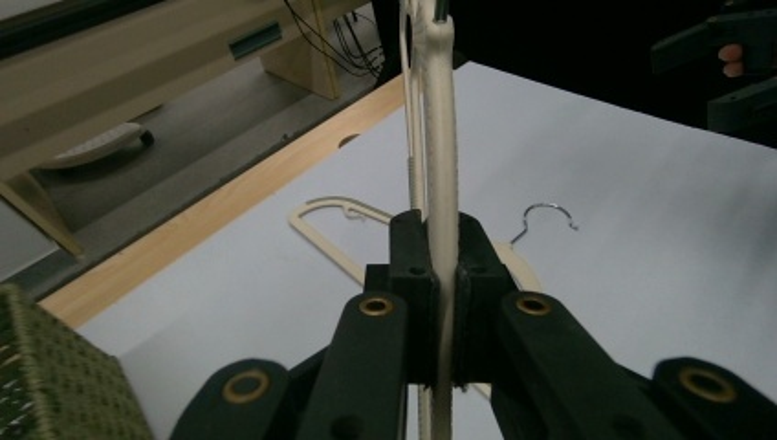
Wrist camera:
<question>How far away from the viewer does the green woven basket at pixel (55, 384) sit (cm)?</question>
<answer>23.8 cm.</answer>
